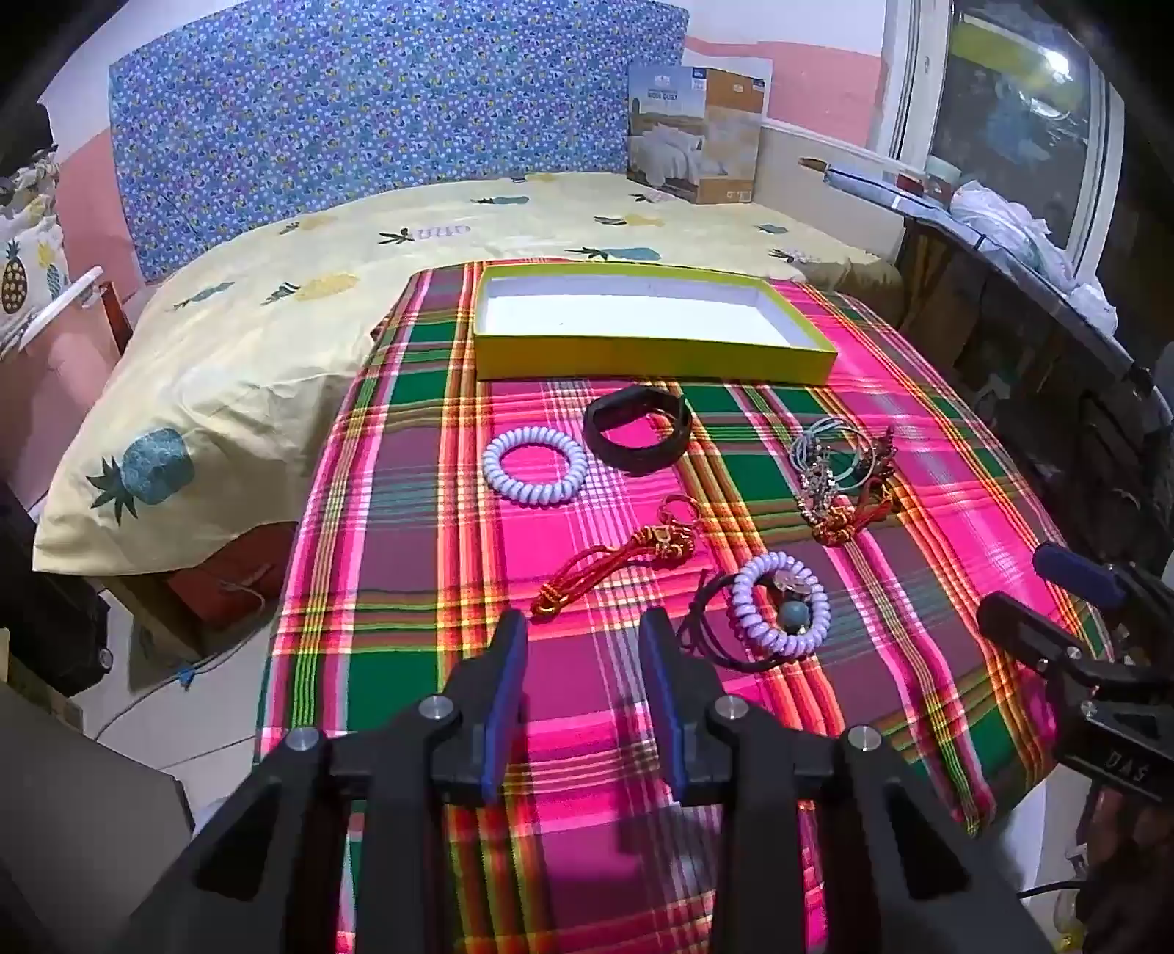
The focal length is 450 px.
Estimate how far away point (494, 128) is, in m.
1.06
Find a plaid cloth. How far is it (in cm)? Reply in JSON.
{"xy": [409, 558], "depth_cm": 19.5}
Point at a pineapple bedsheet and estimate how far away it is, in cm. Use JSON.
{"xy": [202, 439], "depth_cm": 38.0}
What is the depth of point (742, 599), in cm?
18.1
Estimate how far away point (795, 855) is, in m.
0.04
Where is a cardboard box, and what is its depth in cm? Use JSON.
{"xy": [674, 133], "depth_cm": 110.8}
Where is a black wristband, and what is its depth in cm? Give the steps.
Position in the image: (617, 409)
Opposite edges: (584, 412), (687, 444)
Span in the image = √((687 - 584)² + (444 - 412)²) = 108 px
True span ≈ 6.0 cm
Distance = focal length · true span / span in the image = 450 · 6.0 / 108 = 25.0 cm
